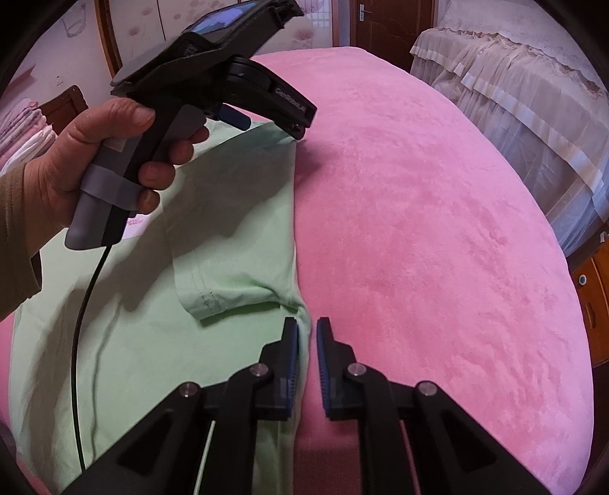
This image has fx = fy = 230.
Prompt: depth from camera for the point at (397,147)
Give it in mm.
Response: 212 millimeters

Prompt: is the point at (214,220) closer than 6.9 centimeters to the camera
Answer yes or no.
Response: no

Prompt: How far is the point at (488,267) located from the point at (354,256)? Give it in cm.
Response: 10.6 centimeters

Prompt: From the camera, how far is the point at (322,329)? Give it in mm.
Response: 105 millimeters

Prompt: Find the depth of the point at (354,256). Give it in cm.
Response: 14.6 centimeters

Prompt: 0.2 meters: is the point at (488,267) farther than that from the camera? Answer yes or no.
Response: no

